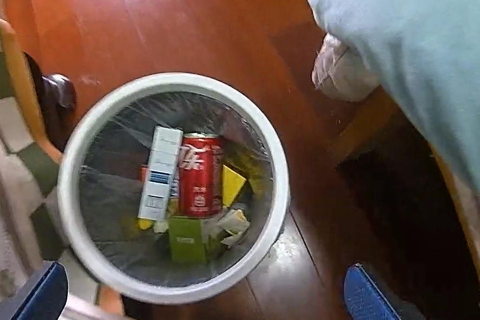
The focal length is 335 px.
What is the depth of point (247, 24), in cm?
67.5
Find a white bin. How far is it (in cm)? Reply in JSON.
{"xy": [78, 202], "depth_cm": 36.6}
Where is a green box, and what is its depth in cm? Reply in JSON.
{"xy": [187, 243], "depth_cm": 46.9}
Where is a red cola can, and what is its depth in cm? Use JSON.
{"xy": [201, 175], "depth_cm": 43.9}
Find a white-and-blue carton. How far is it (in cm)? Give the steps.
Pixel: (160, 172)
Endpoints: (152, 220), (168, 127)
Apparent size = sqrt((168 - 152)^2 + (220 - 127)^2) = 94 px
Physical size ≈ 13.4 cm
Distance = focal length * physical size / apparent size = 335 * 13.4 / 94 = 47.8 cm
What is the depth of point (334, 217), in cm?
57.6
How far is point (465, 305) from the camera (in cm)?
49.4
